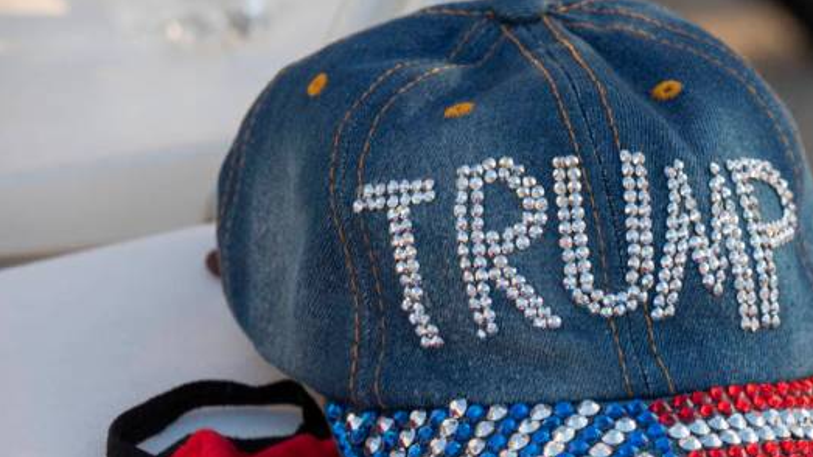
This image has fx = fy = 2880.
the denim baseball cap distance to camera: 84 centimeters
the denim baseball cap at pixel column 560, row 303 to the rhinestone trump lettering at pixel column 588, row 288 straight line: 1 centimeter
the rhinestone trump lettering distance to camera: 84 centimeters
